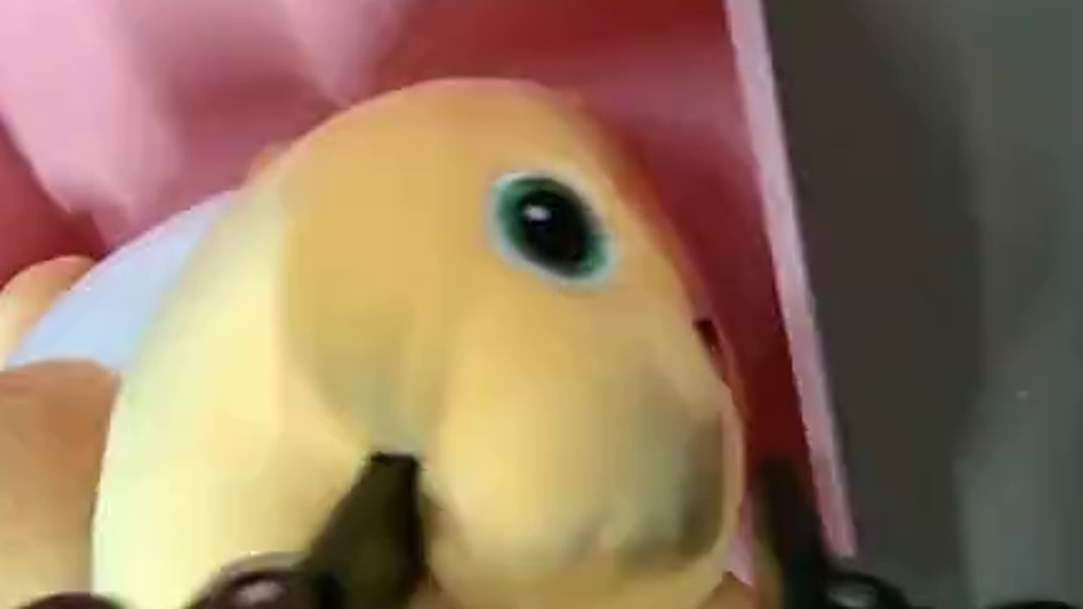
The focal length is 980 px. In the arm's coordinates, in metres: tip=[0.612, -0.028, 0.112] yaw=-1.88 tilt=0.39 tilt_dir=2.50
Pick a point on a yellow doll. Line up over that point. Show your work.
Yellow doll: pixel (457, 319)
Going straight down, the gripper lands at: (584, 499)
Gap right in the image ≈ -0.015 m
Gap up in the image ≈ 0.040 m
Image right, in the arm's axes = (cos(yaw), sin(yaw)) = (cos(-1.88), sin(-1.88)) = (-0.304, -0.953)
Image up, in the arm's axes = (-sin(yaw), cos(yaw)) = (0.953, -0.304)
Move = gap right × image right + gap up × image up = -0.015 × (-0.304, -0.953) + 0.040 × (0.953, -0.304) = (0.043, 0.002) m
Target = tip + move = (0.612, -0.028) + (0.043, 0.002) = (0.655, -0.026) m
Length of the move = √(0.043² + 0.002²) = 0.043 m
Lined up before moving (within 0.02 m)? 0.043 ≥ 0.02, so no
